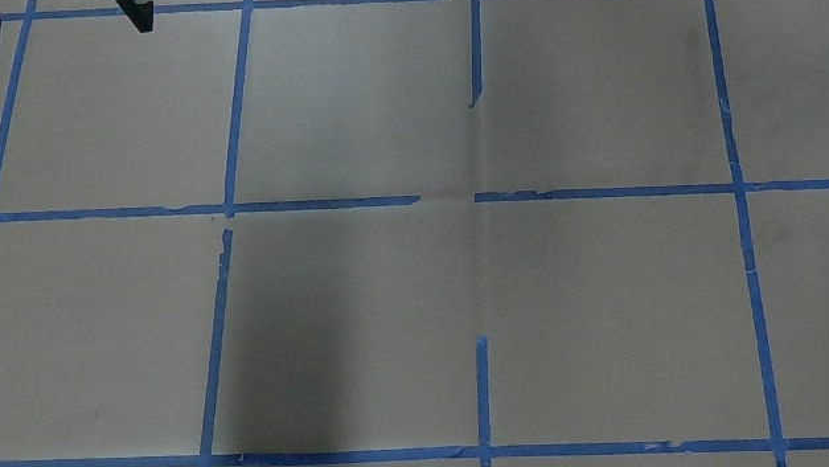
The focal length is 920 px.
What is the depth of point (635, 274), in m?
0.842
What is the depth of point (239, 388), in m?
0.821
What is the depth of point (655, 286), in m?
0.836
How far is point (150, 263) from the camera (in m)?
0.876
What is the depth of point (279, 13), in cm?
98.7
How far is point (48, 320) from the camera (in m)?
0.858
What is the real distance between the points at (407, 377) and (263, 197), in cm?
23.2
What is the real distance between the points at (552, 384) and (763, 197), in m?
0.269
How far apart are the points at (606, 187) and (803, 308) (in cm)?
20.7
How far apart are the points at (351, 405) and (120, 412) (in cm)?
20.6
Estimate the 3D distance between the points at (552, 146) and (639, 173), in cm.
8.9
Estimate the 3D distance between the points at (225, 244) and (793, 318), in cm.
52.7
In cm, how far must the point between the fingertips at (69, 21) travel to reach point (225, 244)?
36.2
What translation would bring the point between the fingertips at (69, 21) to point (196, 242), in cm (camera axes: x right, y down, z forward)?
-2.0, 14.1, 33.3
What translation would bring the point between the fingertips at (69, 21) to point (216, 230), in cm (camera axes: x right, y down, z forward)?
-0.4, 13.0, 34.2
